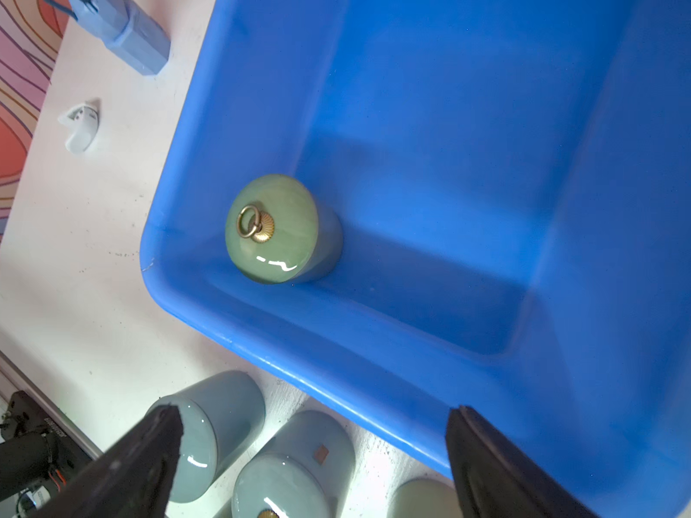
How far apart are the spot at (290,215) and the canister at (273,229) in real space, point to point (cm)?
1.6 cm
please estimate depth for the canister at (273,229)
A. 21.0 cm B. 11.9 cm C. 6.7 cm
A. 21.0 cm
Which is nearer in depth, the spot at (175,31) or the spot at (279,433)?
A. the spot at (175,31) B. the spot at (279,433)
B. the spot at (279,433)
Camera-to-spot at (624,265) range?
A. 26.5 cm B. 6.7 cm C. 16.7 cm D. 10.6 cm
C. 16.7 cm
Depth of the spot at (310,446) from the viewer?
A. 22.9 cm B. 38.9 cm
A. 22.9 cm
